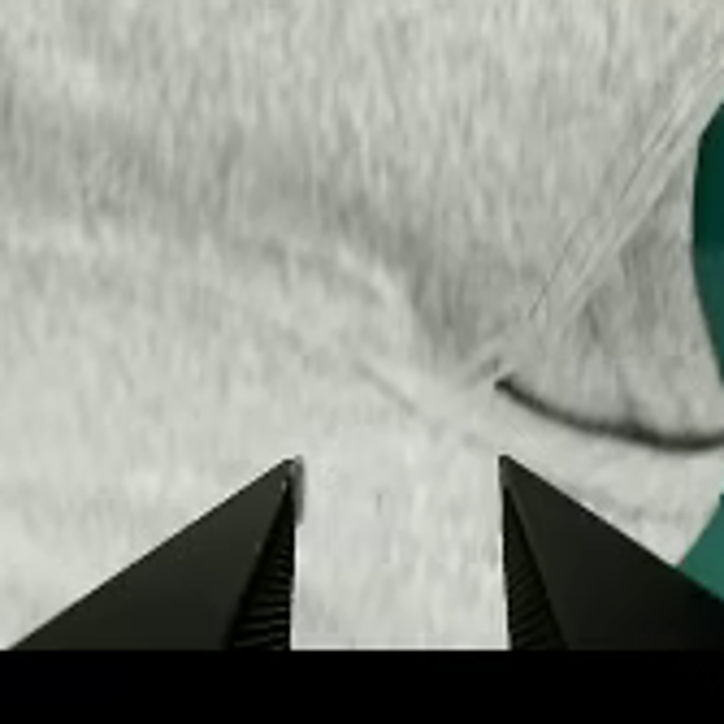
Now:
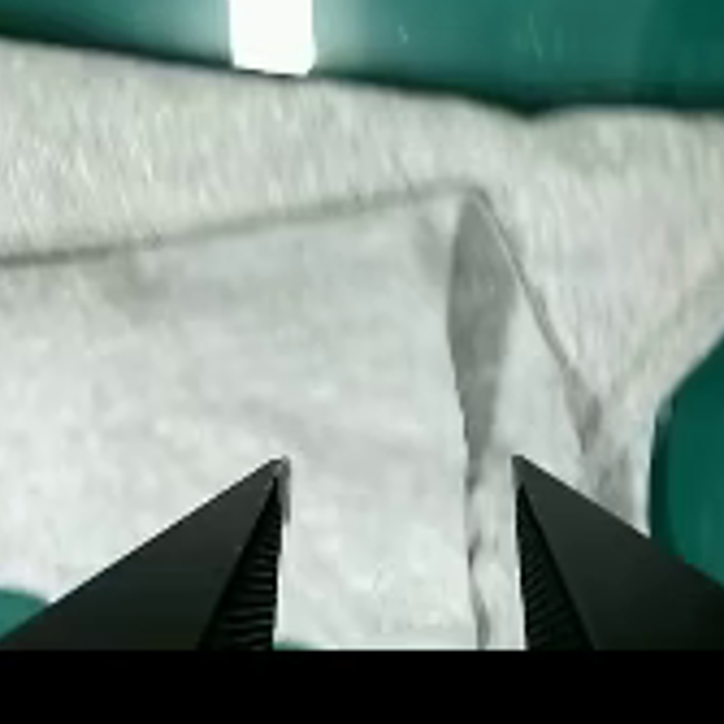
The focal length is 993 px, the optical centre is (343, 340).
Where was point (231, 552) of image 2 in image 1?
on the gripper
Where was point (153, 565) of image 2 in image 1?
on the gripper
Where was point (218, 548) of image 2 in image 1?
on the gripper
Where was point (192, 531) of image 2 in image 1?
on the gripper
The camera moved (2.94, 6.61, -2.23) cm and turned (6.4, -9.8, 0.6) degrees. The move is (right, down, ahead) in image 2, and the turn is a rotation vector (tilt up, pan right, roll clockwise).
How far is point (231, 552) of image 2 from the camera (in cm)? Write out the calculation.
In image 1: it moves with the camera, so can't triangulate
Depth ≈ 12.8 cm
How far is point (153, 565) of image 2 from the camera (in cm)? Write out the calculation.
In image 1: it moves with the camera, so can't triangulate
Depth ≈ 12.1 cm
